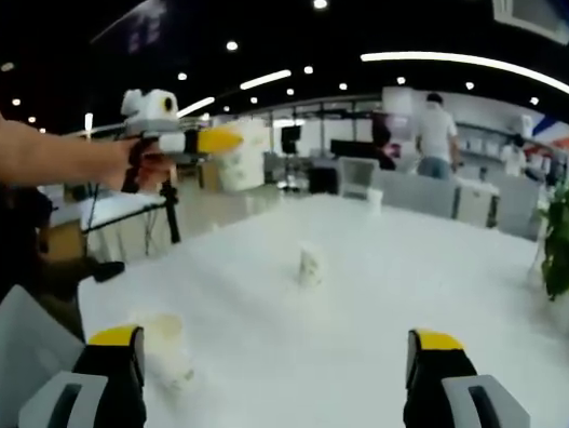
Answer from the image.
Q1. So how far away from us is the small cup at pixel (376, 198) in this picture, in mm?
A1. 933mm.

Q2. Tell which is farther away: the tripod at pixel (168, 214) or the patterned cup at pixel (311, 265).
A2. The tripod.

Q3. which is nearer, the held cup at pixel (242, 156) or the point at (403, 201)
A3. The held cup at pixel (242, 156).

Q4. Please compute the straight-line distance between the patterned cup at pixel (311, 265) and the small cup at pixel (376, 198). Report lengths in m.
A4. 0.639m.

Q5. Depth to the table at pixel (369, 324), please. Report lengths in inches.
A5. 12.8in.

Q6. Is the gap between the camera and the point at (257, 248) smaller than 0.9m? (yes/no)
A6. Yes.

